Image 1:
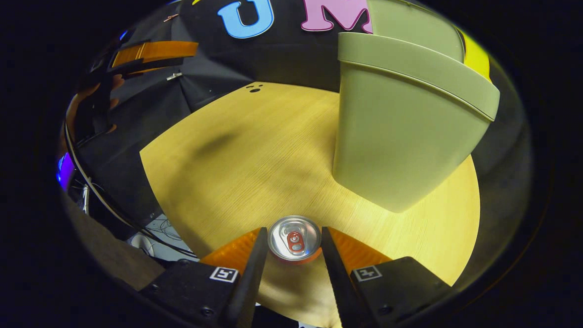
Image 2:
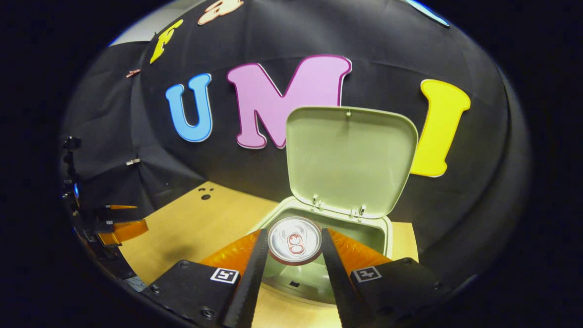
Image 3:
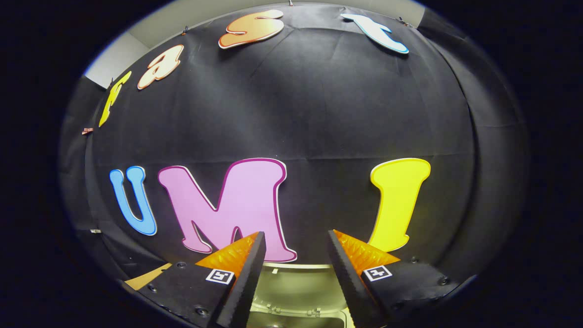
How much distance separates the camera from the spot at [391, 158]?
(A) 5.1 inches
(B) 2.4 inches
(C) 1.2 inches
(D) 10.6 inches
D
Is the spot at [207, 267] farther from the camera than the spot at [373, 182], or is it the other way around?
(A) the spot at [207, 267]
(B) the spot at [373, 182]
B
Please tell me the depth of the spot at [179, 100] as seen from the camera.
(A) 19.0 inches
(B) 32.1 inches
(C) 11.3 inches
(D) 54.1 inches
C
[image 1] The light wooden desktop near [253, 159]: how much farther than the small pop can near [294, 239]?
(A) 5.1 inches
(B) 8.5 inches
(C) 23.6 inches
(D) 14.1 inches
B
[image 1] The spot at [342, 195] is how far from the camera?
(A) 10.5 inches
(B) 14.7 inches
A
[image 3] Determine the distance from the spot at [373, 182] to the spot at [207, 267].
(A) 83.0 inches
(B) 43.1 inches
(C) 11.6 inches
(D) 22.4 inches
C
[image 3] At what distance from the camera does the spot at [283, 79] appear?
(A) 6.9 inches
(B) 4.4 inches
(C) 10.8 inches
C
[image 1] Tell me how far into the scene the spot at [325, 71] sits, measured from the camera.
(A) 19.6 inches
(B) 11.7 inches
A
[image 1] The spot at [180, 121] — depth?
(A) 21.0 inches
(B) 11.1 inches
A
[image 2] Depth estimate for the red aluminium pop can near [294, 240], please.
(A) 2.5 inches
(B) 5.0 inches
B
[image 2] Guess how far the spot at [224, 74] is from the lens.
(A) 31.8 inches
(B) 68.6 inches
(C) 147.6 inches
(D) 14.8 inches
D
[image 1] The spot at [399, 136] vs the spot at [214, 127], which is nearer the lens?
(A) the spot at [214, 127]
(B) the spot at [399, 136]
B
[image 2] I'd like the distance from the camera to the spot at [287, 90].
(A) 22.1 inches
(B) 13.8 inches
B
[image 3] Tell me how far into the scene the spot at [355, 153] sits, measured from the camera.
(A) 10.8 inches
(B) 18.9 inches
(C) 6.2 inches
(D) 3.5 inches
A
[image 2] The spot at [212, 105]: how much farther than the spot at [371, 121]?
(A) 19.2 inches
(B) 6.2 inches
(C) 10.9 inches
C
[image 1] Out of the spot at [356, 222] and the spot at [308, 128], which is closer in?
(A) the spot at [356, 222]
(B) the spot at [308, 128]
A
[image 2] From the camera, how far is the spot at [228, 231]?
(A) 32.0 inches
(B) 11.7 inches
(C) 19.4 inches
C
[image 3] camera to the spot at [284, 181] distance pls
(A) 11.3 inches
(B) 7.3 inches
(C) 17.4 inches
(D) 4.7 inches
A
